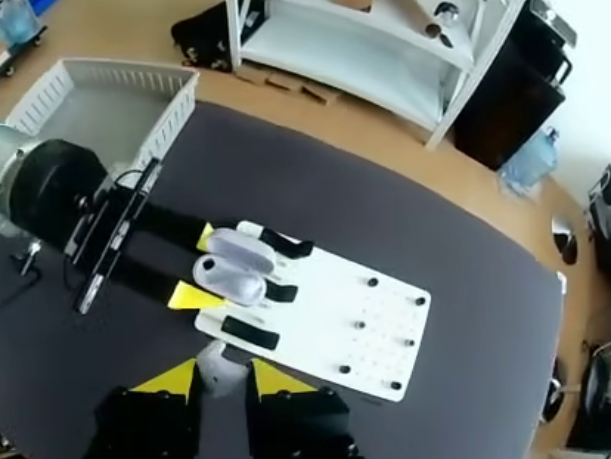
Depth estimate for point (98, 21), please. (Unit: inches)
67.2 in
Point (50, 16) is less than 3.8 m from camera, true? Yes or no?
yes
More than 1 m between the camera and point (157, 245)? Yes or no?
no
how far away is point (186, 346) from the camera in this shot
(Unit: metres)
0.349 m
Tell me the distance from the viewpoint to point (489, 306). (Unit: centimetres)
45.0 cm
